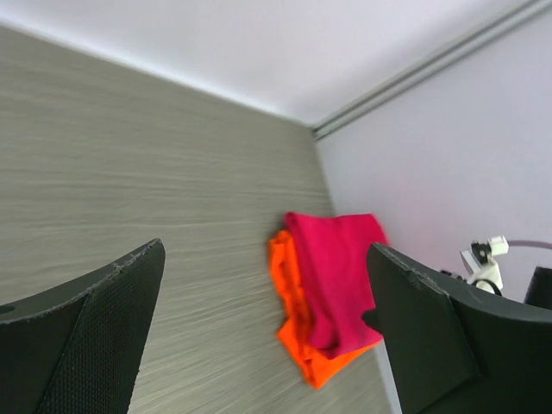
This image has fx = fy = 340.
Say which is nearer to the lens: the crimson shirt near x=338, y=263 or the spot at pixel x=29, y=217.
Going with the spot at pixel x=29, y=217.
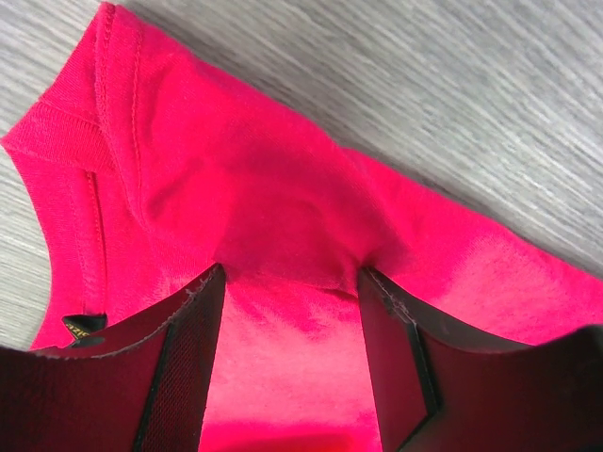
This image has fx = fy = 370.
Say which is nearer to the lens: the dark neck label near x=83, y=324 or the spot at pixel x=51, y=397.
Going with the spot at pixel x=51, y=397.
